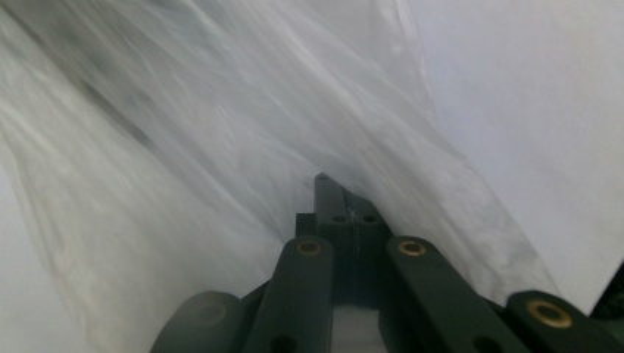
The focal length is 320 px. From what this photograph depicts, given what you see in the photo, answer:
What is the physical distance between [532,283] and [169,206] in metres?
0.129

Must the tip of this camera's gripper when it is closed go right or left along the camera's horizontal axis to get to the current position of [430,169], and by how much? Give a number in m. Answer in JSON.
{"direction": "right", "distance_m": 0.036}

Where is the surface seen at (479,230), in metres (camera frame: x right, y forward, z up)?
(0.062, 0.117, -0.020)

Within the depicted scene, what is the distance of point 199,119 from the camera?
11.0 cm

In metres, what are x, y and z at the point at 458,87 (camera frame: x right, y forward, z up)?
(0.068, 0.148, 0.041)

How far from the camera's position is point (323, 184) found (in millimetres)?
104

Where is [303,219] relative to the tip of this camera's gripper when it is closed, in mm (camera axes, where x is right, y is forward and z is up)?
(-11, -23, -6)

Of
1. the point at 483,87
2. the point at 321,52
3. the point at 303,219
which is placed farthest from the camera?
the point at 483,87

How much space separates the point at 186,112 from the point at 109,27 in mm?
40

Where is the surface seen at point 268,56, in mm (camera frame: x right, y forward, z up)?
(-16, 123, 46)

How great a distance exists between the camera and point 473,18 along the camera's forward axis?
0.160 m

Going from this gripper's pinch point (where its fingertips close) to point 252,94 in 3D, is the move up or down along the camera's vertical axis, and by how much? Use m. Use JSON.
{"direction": "up", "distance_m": 0.036}

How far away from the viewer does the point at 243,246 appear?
0.102m

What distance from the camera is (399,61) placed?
0.137m

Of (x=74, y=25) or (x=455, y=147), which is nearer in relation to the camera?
(x=74, y=25)

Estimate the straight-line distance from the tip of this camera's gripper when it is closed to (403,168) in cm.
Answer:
2.8

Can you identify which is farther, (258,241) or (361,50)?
(361,50)

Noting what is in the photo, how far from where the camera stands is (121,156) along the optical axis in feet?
0.336

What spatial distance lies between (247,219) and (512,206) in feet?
0.373

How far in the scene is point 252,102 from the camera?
0.383ft

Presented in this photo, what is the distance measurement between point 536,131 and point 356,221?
122mm

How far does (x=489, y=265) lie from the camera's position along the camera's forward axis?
112 millimetres

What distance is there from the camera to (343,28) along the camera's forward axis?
13.6cm

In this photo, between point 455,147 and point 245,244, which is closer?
point 245,244

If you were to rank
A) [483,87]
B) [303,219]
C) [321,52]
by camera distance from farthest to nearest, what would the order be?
1. [483,87]
2. [321,52]
3. [303,219]

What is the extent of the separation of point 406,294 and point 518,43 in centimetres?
16.3

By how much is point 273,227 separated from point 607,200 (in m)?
0.159
